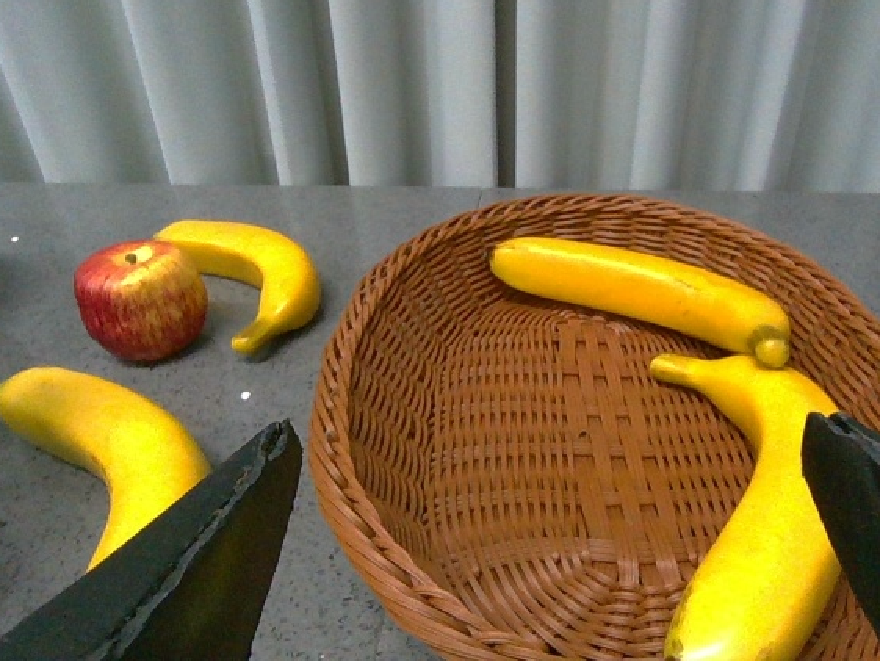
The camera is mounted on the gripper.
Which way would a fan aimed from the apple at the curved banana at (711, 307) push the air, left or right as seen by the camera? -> Right
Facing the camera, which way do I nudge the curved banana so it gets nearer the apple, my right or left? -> Right
